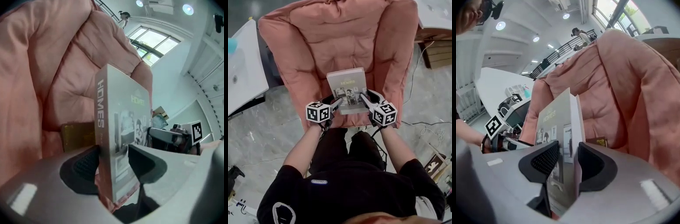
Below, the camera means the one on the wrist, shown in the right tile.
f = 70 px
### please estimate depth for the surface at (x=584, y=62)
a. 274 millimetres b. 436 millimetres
a

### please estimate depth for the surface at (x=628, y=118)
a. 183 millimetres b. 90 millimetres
a

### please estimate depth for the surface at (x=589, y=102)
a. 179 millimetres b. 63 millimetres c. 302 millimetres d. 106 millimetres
c

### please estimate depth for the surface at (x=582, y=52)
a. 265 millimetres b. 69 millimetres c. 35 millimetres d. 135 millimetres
a

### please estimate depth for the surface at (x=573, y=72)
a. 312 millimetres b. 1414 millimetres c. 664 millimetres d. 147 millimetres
a

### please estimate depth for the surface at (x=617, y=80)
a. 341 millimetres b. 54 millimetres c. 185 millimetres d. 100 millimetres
c

